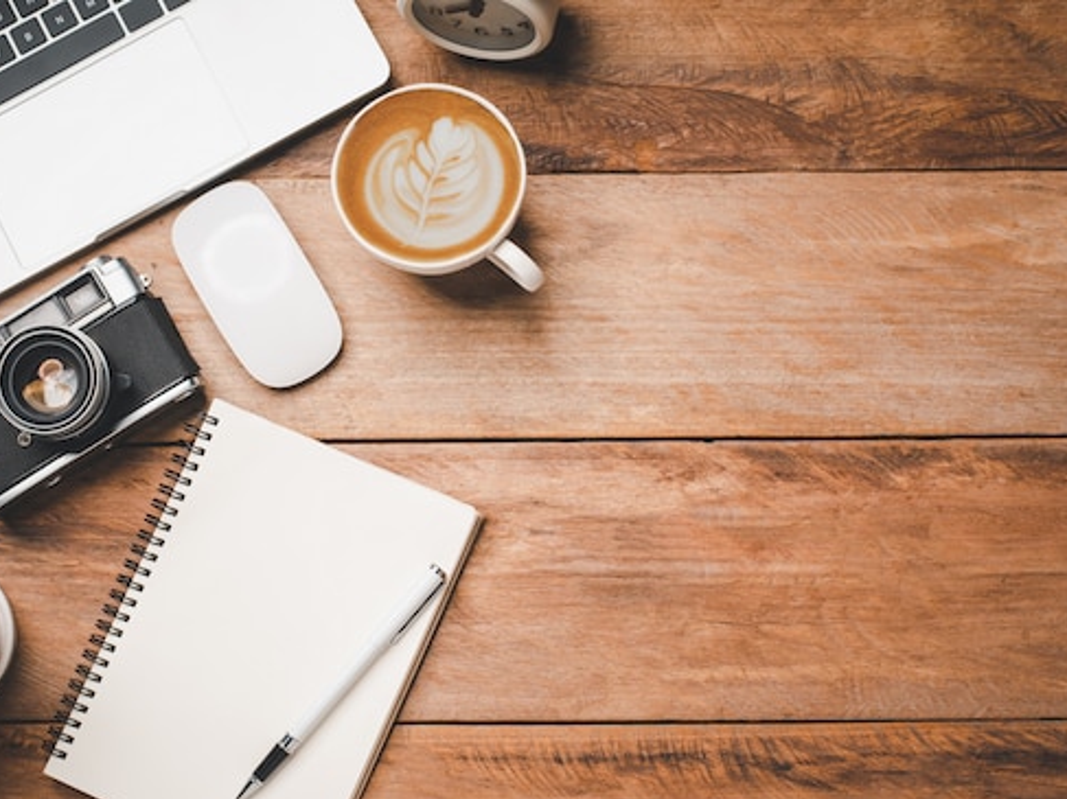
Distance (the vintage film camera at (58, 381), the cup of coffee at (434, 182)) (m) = 0.21
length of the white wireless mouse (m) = 0.10
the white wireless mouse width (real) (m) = 0.05
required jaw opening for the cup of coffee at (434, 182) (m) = 0.09
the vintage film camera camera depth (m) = 0.78
